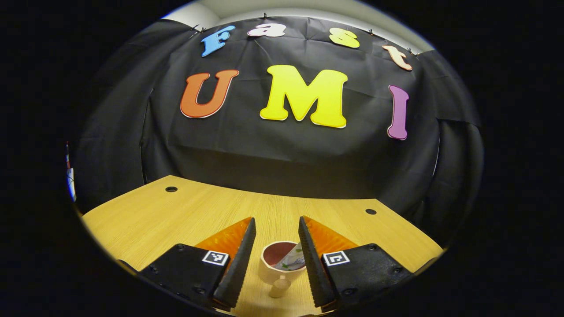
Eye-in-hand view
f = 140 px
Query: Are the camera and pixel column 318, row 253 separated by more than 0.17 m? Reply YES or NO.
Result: NO
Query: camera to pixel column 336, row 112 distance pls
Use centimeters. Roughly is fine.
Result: Roughly 53 cm
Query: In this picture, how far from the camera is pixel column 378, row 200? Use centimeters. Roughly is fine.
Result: Roughly 63 cm
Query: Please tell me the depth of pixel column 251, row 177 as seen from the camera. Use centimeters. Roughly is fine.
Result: Roughly 60 cm
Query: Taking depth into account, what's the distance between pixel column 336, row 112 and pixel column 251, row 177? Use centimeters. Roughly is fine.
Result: Roughly 48 cm
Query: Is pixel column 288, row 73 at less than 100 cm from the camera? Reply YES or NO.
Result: YES
